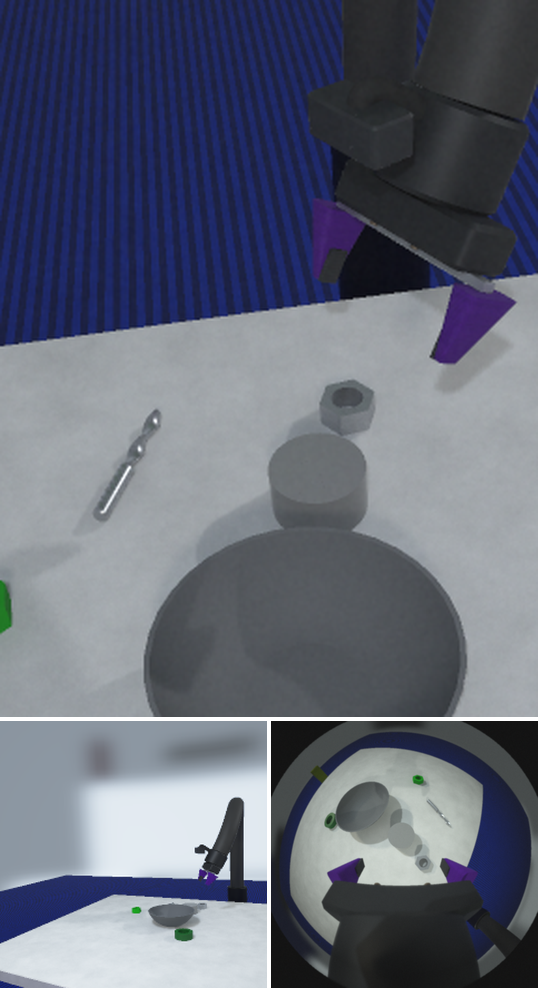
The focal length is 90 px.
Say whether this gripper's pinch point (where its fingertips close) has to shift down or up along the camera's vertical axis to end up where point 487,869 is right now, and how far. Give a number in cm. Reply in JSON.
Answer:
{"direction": "down", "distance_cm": 19.8}

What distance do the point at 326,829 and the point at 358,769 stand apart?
30.2cm

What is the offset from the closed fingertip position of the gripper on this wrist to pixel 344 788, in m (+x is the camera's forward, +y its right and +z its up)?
(0.123, -0.235, 0.270)

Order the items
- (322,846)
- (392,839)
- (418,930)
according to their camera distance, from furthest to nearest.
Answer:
(322,846) → (392,839) → (418,930)

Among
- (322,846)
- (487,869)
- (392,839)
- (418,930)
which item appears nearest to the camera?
(418,930)

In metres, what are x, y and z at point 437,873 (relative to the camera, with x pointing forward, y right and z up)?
(0.215, 0.083, -0.049)

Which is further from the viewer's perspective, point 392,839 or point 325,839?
point 325,839

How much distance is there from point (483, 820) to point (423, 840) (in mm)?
1433

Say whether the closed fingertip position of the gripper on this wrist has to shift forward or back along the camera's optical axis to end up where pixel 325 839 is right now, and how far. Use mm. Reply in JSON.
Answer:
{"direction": "forward", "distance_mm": 116}

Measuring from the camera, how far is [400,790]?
22.5 cm

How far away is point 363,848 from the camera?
21.9 centimetres

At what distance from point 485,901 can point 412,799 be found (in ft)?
5.44

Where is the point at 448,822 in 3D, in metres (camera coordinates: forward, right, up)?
(0.211, 0.116, 0.086)

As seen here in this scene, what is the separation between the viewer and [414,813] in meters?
0.22

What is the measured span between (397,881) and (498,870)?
5.653 ft

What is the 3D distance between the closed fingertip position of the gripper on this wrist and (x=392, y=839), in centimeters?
9.3

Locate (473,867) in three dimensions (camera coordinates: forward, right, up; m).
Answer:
(0.898, 0.869, -0.165)

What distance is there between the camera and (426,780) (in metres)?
0.23

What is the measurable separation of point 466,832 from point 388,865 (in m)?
0.24

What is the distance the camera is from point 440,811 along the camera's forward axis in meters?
0.22

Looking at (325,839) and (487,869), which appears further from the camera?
(487,869)

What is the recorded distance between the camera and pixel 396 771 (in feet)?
0.75

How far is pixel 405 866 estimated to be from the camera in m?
0.22

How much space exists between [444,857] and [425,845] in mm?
59

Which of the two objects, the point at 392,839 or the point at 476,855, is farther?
the point at 476,855

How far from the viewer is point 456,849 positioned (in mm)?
216

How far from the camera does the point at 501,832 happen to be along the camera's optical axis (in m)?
0.91
